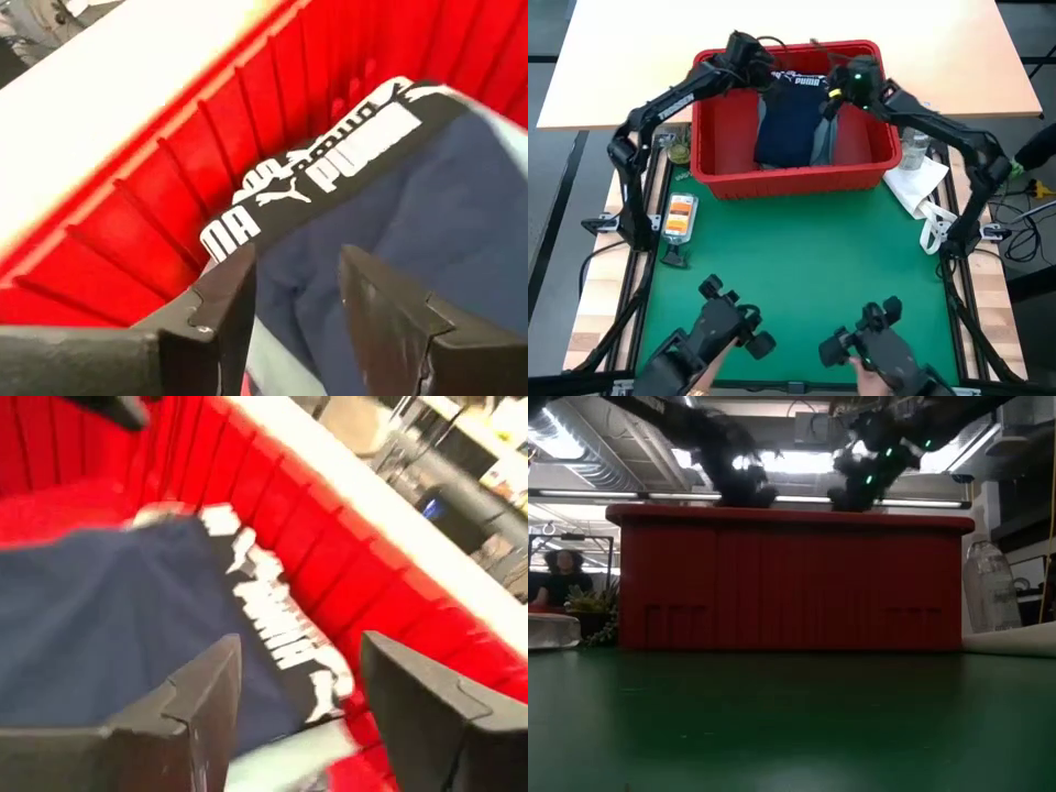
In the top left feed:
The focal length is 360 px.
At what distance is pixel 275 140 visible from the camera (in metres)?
0.26

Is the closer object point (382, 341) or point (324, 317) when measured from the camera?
point (382, 341)

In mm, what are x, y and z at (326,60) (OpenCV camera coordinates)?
(46, -101, 265)

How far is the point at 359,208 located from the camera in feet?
0.68

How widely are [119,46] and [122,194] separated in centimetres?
45.0

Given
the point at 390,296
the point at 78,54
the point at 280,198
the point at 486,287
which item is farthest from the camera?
the point at 78,54

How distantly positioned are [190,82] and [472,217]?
17.0 cm

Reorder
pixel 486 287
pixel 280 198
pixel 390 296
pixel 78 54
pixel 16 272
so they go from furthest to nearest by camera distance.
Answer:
pixel 78 54, pixel 280 198, pixel 486 287, pixel 16 272, pixel 390 296

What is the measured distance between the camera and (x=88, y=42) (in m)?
0.56

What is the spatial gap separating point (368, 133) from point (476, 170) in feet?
0.22

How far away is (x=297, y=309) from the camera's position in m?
0.19

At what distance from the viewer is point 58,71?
0.53m

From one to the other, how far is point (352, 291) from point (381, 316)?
0.02 metres

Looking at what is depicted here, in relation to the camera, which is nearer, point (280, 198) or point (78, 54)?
point (280, 198)

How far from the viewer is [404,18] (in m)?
0.34

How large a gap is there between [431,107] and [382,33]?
142mm

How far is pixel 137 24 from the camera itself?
55.1 centimetres

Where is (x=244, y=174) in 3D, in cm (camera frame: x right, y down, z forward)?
(-1.3, -1.6, 24.5)

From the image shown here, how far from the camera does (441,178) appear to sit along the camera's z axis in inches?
8.19

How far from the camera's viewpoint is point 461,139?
0.709 ft

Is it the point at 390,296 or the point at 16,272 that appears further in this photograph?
the point at 16,272

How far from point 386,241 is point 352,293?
10.7cm

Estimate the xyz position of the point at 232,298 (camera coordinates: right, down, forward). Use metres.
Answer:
(-0.006, 0.020, 0.071)
